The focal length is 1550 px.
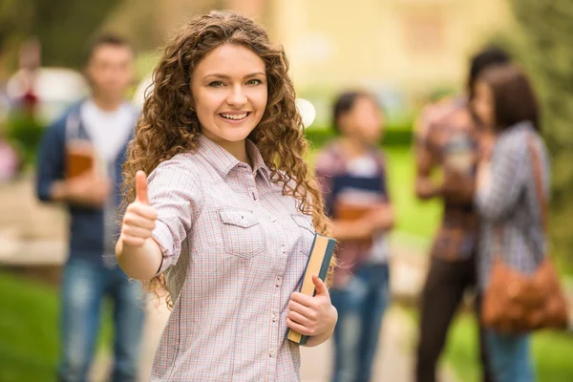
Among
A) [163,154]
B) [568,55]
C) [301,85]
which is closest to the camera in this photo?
[163,154]

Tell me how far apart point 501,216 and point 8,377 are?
4.39 meters

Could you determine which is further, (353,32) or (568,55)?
(353,32)

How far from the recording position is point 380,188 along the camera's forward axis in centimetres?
875

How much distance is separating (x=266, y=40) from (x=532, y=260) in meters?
3.57

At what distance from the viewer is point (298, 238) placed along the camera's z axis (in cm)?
404

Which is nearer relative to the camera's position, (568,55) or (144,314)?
(144,314)

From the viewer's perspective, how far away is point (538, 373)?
11309 mm

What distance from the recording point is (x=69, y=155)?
8241 millimetres

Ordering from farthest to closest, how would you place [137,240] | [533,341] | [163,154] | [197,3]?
1. [197,3]
2. [533,341]
3. [163,154]
4. [137,240]

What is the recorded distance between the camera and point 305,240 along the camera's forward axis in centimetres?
407

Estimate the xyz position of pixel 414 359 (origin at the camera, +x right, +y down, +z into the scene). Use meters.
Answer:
(0.72, 0.94, 8.64)

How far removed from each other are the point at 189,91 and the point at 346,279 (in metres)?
4.45

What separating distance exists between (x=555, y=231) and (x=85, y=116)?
9633mm

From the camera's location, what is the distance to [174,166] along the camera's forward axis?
3.86 m

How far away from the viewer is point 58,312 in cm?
1349

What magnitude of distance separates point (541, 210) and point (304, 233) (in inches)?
140

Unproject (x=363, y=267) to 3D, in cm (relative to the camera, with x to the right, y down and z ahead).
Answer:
(42, 42, 855)

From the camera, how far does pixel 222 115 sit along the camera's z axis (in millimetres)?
4006

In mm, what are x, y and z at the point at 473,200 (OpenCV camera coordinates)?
(981, 48, 8149)

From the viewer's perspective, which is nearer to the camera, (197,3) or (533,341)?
(533,341)

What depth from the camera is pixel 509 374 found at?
24.4ft

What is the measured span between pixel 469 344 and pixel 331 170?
4660mm
